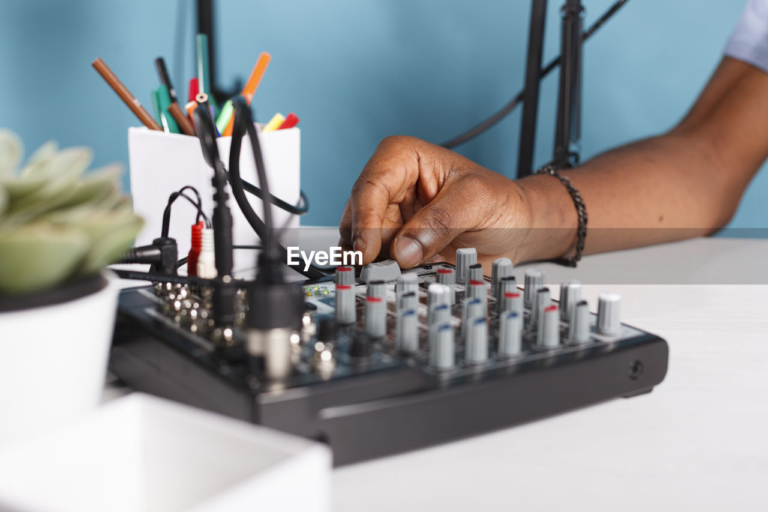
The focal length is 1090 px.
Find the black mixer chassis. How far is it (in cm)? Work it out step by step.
Pixel: (378, 386)
Opposite edges: (110, 367), (647, 391)
Size in the image = √((647 − 110)² + (391 − 367)²) = 538 px
Actual size ≈ 21.2 cm
Depth = focal length × actual size / size in the image = 1090 × 21.2 / 538 = 43.0 cm
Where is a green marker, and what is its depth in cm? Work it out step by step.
Pixel: (204, 71)
Opposite edges: (199, 33), (214, 115)
Size in the image = √((214 − 199)² + (115 − 33)²) = 83 px
Actual size ≈ 6.0 cm
Depth = focal length × actual size / size in the image = 1090 × 6.0 / 83 = 78.8 cm
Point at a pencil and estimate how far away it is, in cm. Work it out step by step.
Pixel: (250, 86)
Opposite edges: (225, 136), (267, 53)
Size in the image = √((267 − 225)² + (136 − 53)²) = 93 px
Actual size ≈ 6.4 cm
Depth = focal length × actual size / size in the image = 1090 × 6.4 / 93 = 75.0 cm
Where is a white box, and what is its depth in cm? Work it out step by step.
Pixel: (191, 168)
Opposite edges: (131, 183), (299, 182)
Size in the image = √((299 − 131)² + (183 − 182)²) = 168 px
Actual size ≈ 10.4 cm
Depth = focal length × actual size / size in the image = 1090 × 10.4 / 168 = 67.5 cm
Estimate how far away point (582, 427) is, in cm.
44.7
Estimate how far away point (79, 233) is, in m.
0.396
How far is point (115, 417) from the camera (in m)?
0.383
